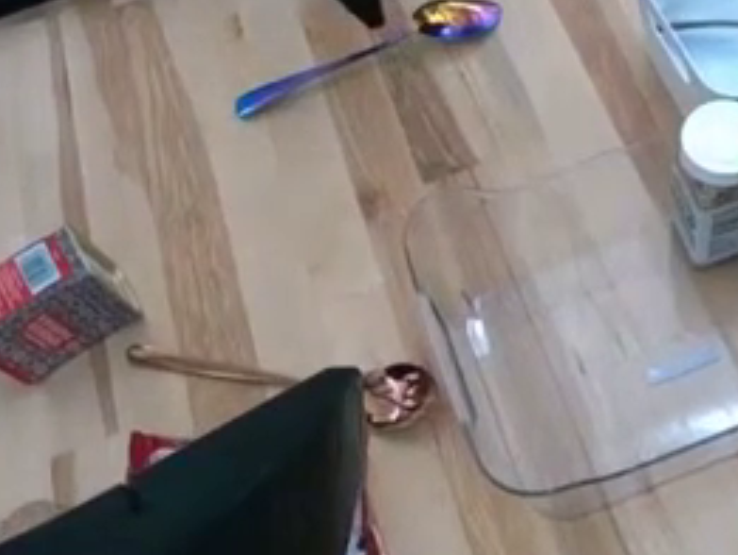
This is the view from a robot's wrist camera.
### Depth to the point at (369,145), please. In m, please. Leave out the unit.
0.637

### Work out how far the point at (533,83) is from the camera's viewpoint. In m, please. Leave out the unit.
0.624

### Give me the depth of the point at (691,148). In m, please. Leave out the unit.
0.445

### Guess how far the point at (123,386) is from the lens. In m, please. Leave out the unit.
0.604

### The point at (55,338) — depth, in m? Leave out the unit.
0.598

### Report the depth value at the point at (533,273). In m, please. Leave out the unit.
0.561

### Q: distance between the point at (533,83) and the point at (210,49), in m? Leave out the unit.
0.246

